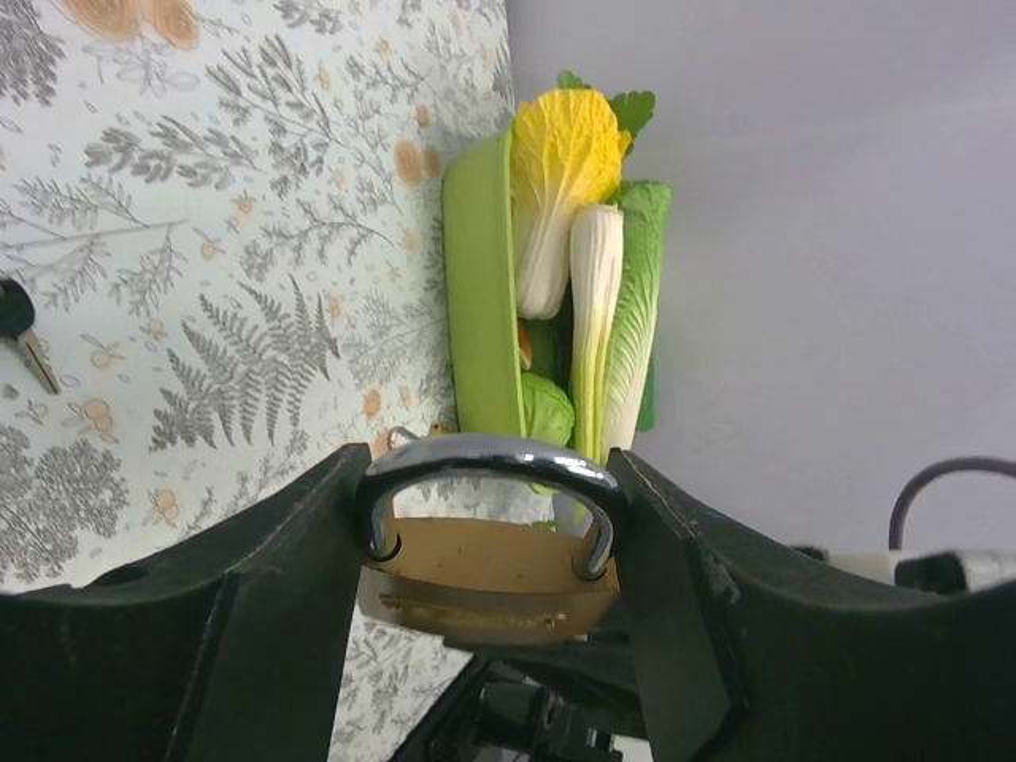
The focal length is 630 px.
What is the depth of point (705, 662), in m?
0.08
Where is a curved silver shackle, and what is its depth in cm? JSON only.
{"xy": [446, 456], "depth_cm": 11.2}
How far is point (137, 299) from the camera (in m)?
0.31
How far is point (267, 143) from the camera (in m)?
0.39
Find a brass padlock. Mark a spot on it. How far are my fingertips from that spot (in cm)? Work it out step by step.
Where the fingertips would meet: at (489, 462), depth ≈ 14.9 cm
Brass padlock: at (467, 580), depth ≈ 14.1 cm
Ahead = object depth − fingertip depth = 14.1 − 14.9 = -0.8 cm
Right of the fingertips ≈ -0.5 cm
Down from the fingertips ≈ 2.6 cm
Distance = √(ahead² + right² + down²) = √((-0.8)² + (-0.5)² + 2.6²) = 2.8 cm
